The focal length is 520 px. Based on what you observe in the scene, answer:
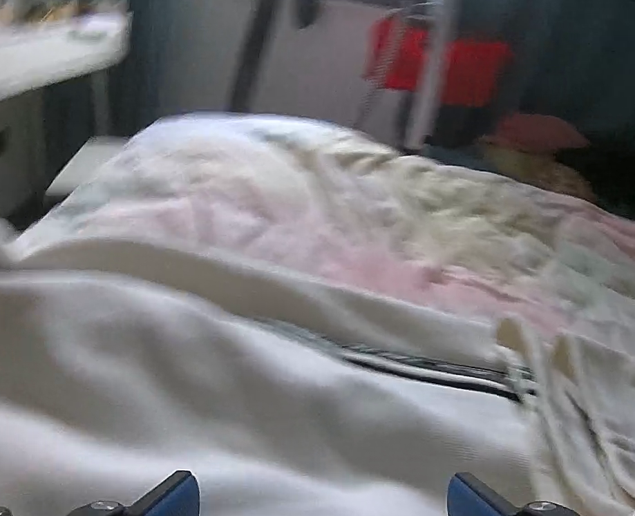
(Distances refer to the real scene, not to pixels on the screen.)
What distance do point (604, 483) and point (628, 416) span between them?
7.6cm

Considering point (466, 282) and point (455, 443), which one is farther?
point (466, 282)

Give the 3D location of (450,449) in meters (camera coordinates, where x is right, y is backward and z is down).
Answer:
(0.065, -0.233, 0.091)

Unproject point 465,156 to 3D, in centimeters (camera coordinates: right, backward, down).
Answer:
(44.3, -152.4, -32.1)

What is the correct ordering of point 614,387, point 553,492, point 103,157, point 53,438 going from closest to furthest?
1. point 53,438
2. point 553,492
3. point 614,387
4. point 103,157

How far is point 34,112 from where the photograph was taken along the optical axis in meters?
1.769

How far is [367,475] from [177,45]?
1.899 meters

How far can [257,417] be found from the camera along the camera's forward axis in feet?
0.749

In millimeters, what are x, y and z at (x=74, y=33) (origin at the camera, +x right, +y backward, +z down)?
(-721, -1354, -714)

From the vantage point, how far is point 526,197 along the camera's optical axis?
26.11 inches

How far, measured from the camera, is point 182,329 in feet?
0.826

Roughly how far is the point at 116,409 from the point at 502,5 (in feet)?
5.522

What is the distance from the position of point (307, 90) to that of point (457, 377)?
1.615m

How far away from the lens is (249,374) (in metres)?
0.243

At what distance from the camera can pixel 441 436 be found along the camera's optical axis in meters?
0.238

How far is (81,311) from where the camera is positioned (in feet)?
0.774

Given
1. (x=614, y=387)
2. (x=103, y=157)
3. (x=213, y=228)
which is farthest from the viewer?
(x=103, y=157)

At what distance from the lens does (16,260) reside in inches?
11.58

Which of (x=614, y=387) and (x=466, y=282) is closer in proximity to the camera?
(x=614, y=387)

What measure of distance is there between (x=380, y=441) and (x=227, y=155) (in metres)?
0.402

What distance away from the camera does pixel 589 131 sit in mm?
1583

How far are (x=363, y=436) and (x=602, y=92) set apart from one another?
68.06 inches

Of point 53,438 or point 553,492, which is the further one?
point 553,492
